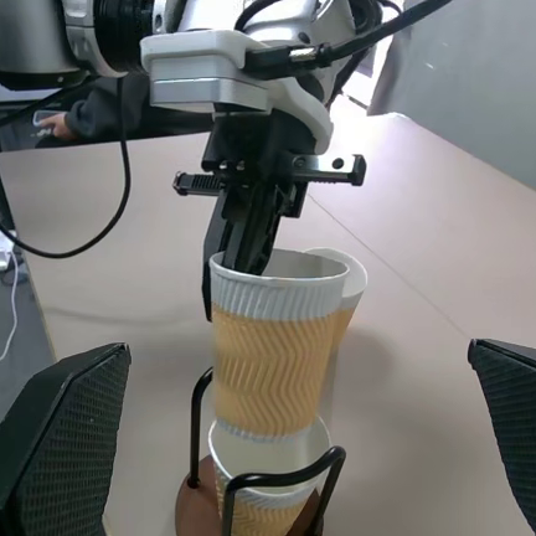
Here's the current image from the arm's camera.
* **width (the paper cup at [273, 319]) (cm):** 5.8
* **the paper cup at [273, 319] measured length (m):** 0.103
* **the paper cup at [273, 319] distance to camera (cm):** 22.5
